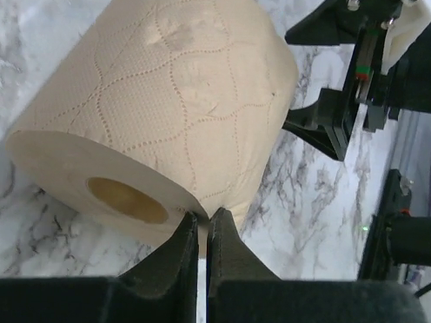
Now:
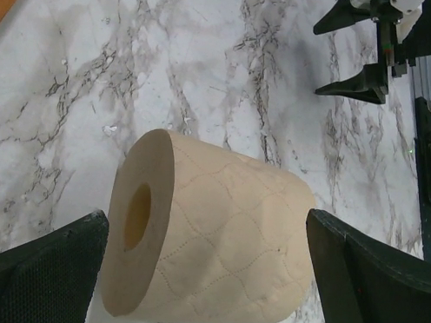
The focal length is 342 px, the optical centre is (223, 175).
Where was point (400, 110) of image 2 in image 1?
[366, 176]
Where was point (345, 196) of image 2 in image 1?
hidden
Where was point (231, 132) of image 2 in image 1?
hidden
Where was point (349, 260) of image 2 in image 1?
on the gripper
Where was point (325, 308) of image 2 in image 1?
on the gripper
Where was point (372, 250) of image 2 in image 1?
on the gripper
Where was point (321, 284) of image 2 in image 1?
on the gripper
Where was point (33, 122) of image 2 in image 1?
out of view
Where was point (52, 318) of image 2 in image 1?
on the gripper
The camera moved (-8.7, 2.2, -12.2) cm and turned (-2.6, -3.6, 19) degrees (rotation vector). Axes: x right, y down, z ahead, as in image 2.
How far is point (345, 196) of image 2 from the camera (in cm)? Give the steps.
Same point in image 1: hidden, so can't triangulate
Depth ~ 41.1 cm
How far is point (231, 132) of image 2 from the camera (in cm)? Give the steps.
Same point in image 1: hidden, so can't triangulate
Depth ~ 33.2 cm
